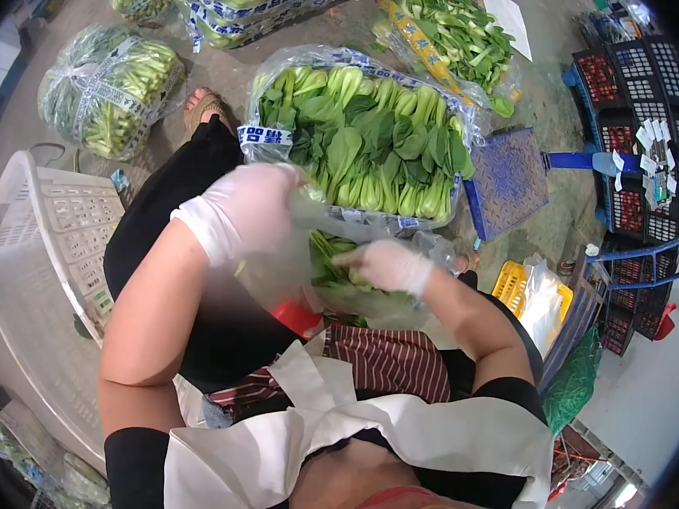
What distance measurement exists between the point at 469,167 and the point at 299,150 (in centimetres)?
40.0

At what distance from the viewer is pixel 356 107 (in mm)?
479

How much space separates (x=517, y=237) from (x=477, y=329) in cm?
73.5

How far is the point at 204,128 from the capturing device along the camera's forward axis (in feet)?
1.45

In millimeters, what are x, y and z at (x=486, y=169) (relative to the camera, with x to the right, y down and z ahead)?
(445, -252, 664)

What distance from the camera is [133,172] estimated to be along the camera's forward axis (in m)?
0.52

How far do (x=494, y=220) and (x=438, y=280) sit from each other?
51.9 centimetres

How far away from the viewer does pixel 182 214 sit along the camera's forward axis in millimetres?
176

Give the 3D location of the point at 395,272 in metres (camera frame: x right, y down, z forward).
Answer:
(0.081, 0.026, 0.372)

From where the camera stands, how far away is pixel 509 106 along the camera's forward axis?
1.790 feet

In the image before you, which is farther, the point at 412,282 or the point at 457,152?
the point at 457,152

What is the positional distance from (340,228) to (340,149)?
0.645ft

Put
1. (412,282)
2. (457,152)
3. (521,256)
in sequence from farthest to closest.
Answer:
(521,256) → (457,152) → (412,282)

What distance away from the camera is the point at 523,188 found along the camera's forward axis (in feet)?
2.34

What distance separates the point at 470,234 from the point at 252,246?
0.78 meters

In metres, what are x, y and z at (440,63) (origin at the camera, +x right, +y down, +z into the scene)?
(0.283, -0.517, 0.531)

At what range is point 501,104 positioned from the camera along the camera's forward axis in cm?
55.5

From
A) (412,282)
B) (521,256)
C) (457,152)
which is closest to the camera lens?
(412,282)

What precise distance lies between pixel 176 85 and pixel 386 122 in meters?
0.55

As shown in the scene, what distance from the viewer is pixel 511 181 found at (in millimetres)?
696

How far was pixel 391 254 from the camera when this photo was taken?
1.279 feet
